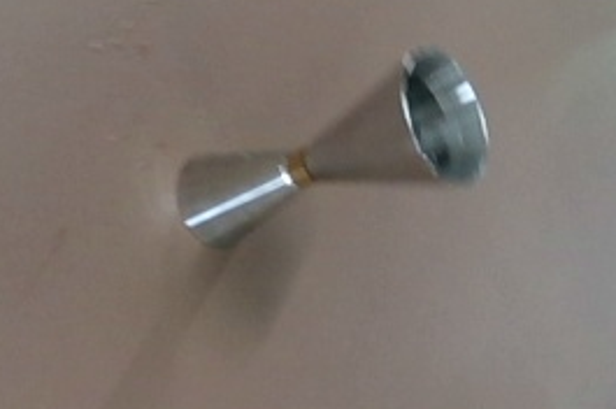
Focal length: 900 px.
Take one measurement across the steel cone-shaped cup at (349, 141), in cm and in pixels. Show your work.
Real size ≈ 12.2 cm
Endpoints: (178, 187), (479, 107)
Apparent size = √((479 − 178)² + (187 − 107)²) = 311 px
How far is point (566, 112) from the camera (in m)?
0.640
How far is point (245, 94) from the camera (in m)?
0.405
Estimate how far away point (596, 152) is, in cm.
66.0
